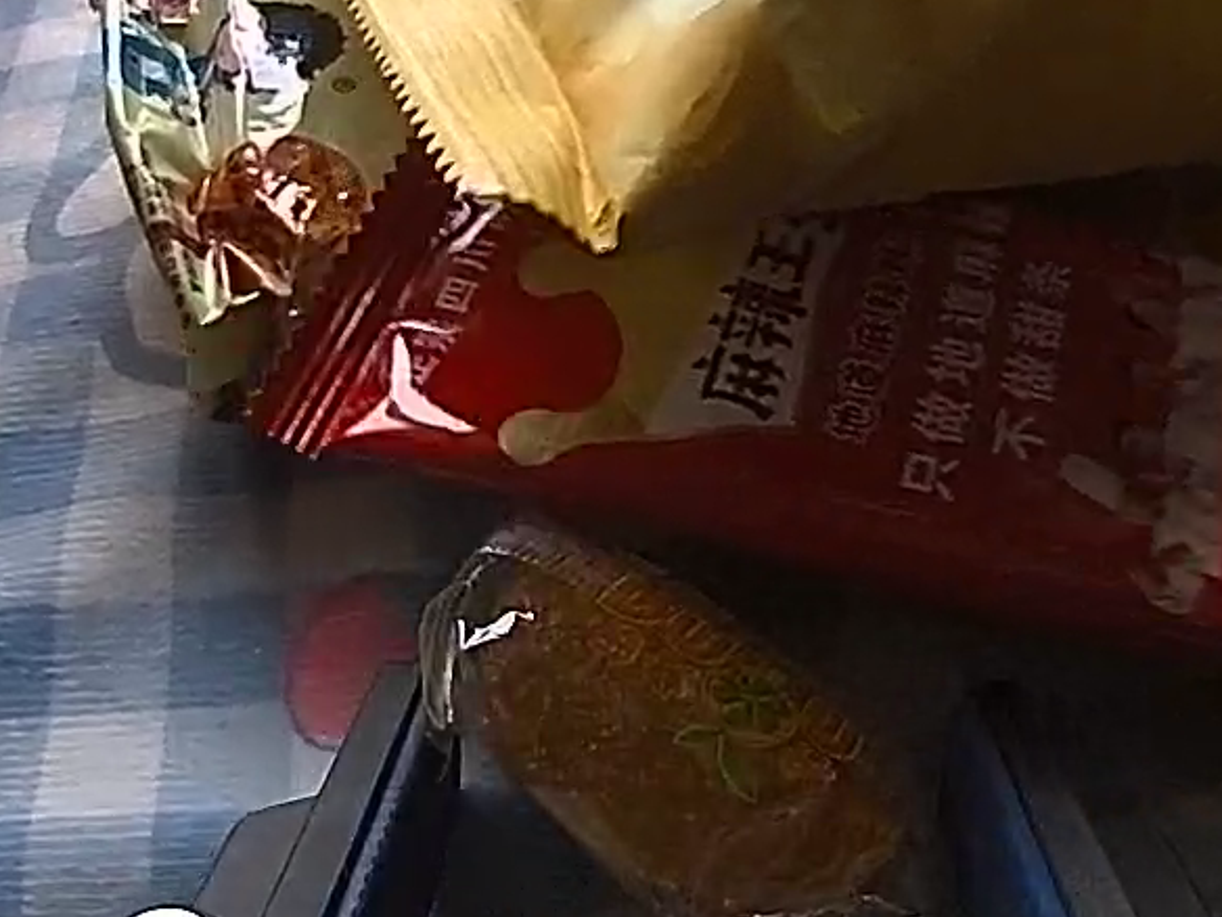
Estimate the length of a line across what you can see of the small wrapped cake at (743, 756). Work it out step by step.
True size ≈ 2.5 cm
Edge pixels: (639, 900), (805, 671)
Apparent size = √((805 - 639)² + (900 - 671)²) = 283 px
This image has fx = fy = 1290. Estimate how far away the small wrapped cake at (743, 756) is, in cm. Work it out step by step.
Depth = focal length × true size / apparent size = 1290 × 2.5 / 283 = 11.4 cm
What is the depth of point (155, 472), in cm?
15.0
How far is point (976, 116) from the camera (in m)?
0.111
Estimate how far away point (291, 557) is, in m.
0.144
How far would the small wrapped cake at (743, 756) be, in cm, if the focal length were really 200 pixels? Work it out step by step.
Depth = focal length × true size / apparent size = 200 × 2.5 / 283 = 1.8 cm
